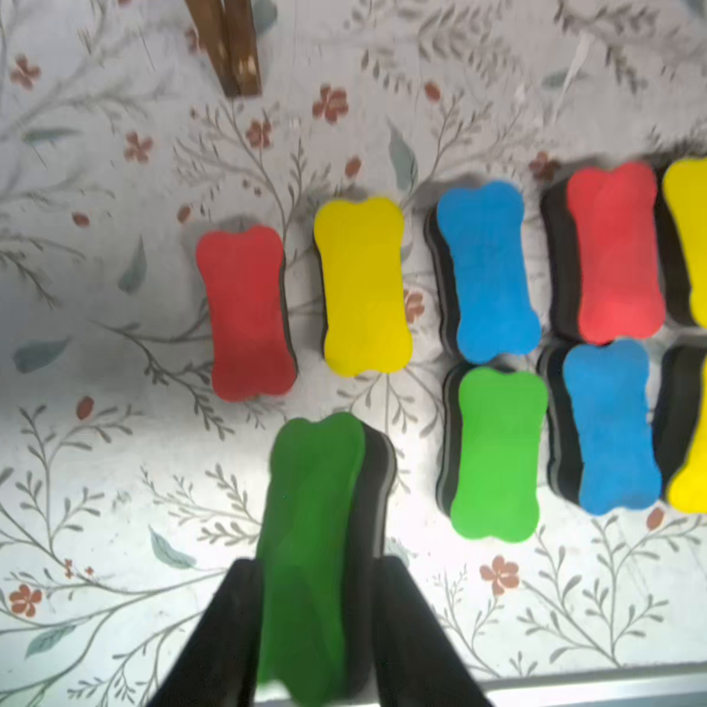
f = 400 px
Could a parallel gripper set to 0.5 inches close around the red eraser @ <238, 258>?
no
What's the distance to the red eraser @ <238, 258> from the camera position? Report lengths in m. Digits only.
0.167
